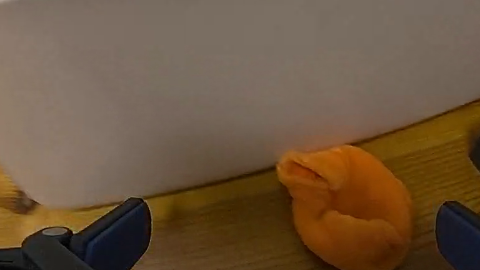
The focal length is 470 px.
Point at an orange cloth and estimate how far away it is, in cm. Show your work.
Location: (348, 210)
Edges: (294, 228), (408, 190)
Apparent size = sqrt((408 - 294)^2 + (228 - 190)^2) = 120 px
True size: about 4.8 cm
Distance = focal length * true size / apparent size = 470 * 4.8 / 120 = 18.8 cm
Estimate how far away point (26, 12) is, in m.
0.099
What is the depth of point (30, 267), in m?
0.081
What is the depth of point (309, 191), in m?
0.180
